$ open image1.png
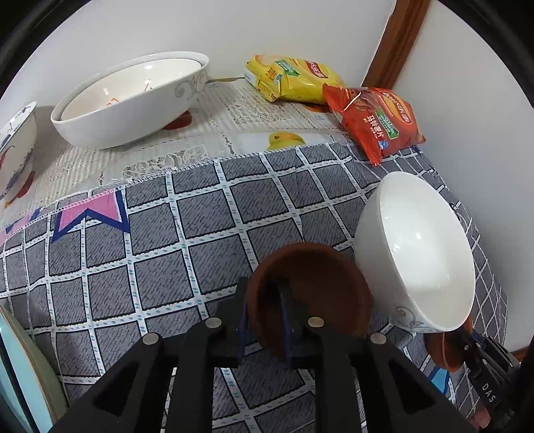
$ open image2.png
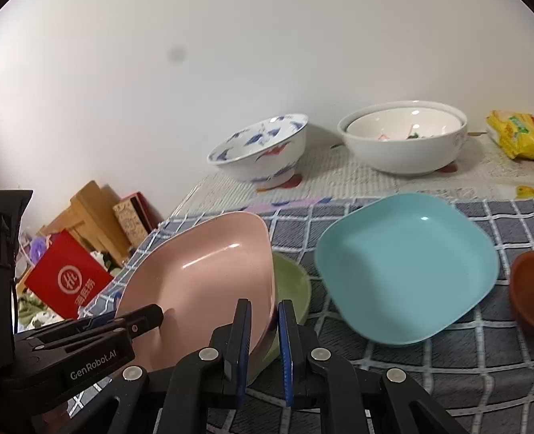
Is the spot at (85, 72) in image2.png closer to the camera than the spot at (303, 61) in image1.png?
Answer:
No
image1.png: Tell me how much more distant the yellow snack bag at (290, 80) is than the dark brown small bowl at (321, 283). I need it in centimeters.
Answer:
9.2
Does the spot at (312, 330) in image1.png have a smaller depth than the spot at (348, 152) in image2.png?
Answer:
Yes
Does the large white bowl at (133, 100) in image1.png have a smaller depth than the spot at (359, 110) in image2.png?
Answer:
Yes
